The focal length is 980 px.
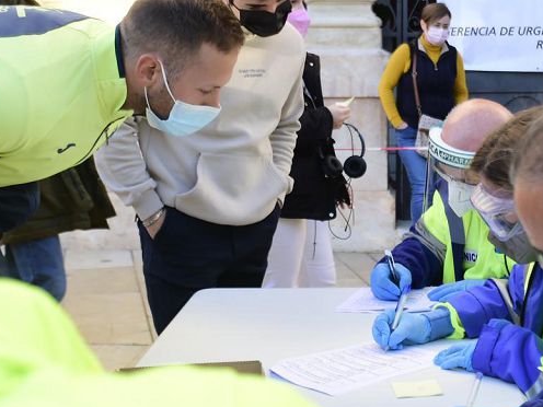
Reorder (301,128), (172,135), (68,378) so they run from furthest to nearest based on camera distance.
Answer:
(301,128), (172,135), (68,378)

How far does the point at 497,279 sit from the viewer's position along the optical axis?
2573 millimetres

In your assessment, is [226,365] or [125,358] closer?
[226,365]

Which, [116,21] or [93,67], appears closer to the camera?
[93,67]

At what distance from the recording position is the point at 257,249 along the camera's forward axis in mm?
3099

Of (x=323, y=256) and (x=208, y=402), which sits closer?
(x=208, y=402)

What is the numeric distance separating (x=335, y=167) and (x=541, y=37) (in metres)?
3.00

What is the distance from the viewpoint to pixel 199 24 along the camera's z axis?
230cm

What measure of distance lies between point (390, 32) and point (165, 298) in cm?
381

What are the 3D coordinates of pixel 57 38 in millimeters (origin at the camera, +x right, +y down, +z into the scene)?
(-456, -353, 2134)

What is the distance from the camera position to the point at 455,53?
5.79 meters

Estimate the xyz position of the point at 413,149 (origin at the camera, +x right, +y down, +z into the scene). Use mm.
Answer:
(834, -319, 5699)

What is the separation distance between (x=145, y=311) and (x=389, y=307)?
2.56 meters

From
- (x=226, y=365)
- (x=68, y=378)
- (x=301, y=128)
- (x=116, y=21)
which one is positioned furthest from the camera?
(x=116, y=21)

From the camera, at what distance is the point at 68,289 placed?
548cm

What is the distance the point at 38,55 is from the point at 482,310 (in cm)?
119

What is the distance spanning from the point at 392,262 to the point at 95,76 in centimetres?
103

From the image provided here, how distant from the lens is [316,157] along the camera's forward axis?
3.71 m

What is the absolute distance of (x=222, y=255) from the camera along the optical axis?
9.91 ft

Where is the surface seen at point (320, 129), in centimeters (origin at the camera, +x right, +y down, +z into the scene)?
(18, -28, 366)

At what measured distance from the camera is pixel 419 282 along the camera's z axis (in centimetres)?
281

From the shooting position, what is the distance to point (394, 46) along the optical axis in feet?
21.1

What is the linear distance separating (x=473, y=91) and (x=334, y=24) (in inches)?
39.4
